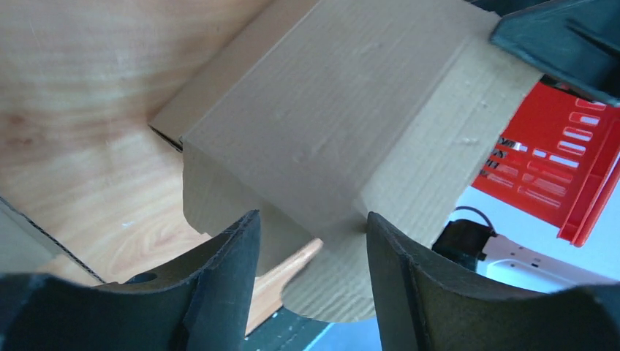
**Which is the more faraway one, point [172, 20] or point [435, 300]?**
point [172, 20]

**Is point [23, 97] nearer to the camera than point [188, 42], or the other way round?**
point [23, 97]

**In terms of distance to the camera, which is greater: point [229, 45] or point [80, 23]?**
point [229, 45]

